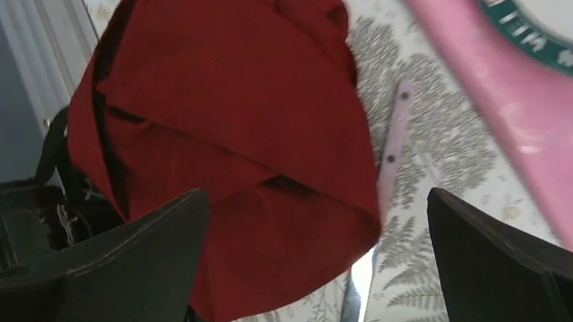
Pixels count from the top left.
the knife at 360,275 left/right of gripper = right
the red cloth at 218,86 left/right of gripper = left
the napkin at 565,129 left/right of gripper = right
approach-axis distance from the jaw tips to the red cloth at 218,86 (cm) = 12
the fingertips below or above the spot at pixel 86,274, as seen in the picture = above
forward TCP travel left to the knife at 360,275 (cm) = 4
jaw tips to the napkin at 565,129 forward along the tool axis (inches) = 4
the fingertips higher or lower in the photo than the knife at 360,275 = higher
